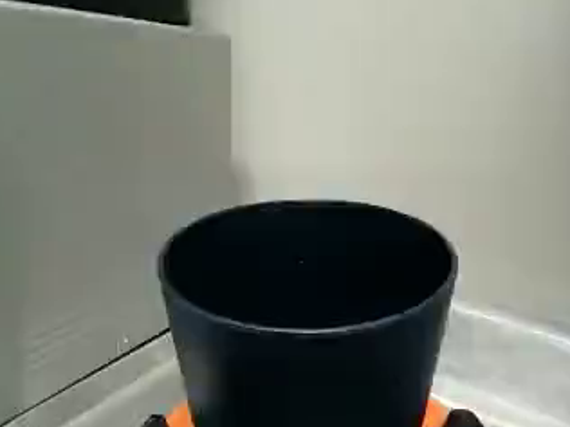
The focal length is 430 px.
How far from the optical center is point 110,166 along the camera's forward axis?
385mm

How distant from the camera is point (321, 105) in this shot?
0.521m

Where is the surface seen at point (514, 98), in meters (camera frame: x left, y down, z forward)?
(-0.211, -0.103, 0.420)

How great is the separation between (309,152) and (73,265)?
0.956 feet

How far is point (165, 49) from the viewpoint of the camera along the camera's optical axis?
0.415 m

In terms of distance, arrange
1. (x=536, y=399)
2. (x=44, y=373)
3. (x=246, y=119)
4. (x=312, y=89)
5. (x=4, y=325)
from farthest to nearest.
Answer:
(x=246, y=119)
(x=312, y=89)
(x=536, y=399)
(x=44, y=373)
(x=4, y=325)

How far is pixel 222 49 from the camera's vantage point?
47.8 centimetres

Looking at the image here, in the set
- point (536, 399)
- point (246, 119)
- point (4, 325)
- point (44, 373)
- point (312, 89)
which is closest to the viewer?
point (4, 325)

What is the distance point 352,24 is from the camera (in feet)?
1.602

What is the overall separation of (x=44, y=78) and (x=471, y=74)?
1.170 ft

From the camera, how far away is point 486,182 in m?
0.442

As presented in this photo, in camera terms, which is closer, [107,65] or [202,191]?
[107,65]

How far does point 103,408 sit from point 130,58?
308 millimetres

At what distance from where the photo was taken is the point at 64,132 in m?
0.346

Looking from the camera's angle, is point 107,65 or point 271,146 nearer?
point 107,65

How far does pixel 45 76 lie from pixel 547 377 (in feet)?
1.678

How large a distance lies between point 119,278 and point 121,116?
0.141 metres

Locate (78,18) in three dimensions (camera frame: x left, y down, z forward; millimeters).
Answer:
(143, -131, 345)

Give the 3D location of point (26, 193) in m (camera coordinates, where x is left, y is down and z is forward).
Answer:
(0.184, -0.012, 0.327)

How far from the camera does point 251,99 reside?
1.860ft

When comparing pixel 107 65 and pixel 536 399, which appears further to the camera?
pixel 536 399

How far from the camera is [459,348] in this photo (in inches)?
17.90

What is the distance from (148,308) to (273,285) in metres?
0.331
